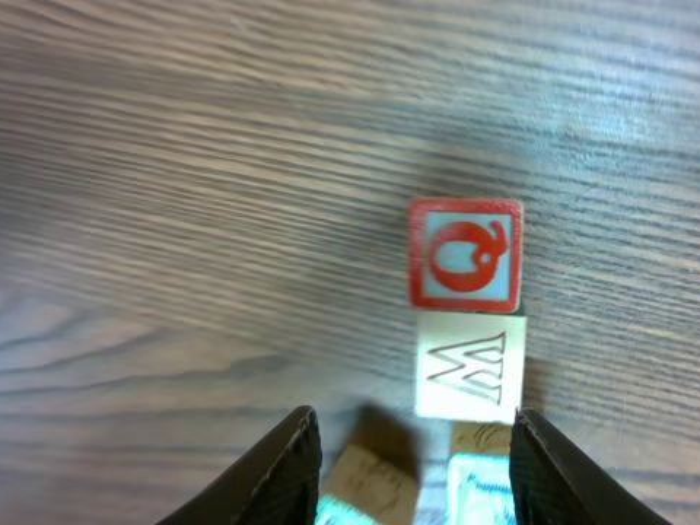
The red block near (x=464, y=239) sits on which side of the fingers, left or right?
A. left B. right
B
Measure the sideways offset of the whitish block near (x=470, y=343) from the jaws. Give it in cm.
1.5 cm to the right
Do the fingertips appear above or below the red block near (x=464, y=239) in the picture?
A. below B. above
A
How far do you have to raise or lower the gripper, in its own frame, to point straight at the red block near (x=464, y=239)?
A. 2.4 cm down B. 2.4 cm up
B
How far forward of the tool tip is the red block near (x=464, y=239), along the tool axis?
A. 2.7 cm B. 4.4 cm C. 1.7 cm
B
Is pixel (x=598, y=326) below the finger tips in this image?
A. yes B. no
B
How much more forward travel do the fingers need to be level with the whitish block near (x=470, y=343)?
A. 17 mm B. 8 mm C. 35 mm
C
